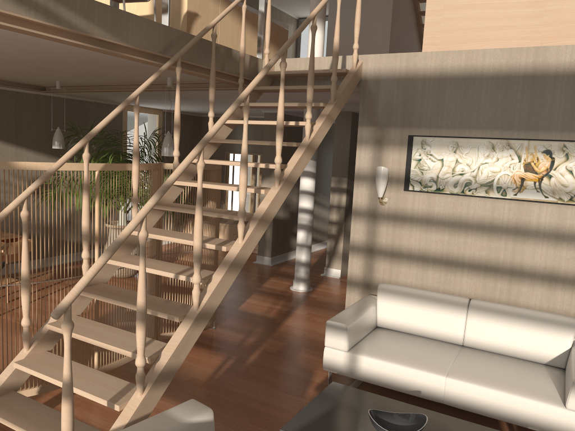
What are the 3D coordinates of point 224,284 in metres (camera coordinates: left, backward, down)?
(0.38, -3.00, 0.42)

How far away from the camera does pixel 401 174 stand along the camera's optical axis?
4.43m

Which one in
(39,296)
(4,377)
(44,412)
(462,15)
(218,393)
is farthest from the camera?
(39,296)

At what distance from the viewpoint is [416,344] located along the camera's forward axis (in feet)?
12.4

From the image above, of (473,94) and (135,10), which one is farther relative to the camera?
(135,10)

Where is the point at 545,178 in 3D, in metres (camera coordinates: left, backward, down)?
(-2.00, -3.87, -0.29)

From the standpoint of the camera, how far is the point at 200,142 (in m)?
2.71

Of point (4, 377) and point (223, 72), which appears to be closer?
point (4, 377)

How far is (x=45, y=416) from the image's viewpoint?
263 centimetres

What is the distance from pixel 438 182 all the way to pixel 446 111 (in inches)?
23.7

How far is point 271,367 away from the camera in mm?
4161

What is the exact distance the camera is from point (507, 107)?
13.0 feet

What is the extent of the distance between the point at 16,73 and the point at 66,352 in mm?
4482

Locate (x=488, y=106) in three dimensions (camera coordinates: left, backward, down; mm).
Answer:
(-1630, -4033, -880)

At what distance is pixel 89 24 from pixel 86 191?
3.56ft

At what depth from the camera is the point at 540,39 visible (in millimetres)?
3986

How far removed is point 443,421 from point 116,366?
2.37 metres

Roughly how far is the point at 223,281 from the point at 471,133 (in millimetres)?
2463

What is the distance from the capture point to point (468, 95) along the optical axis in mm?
4105

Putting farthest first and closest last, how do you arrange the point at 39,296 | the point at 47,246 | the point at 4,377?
the point at 47,246
the point at 39,296
the point at 4,377

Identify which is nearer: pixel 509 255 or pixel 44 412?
pixel 44 412

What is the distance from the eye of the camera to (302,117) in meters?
8.22

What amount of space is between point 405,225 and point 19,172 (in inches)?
200
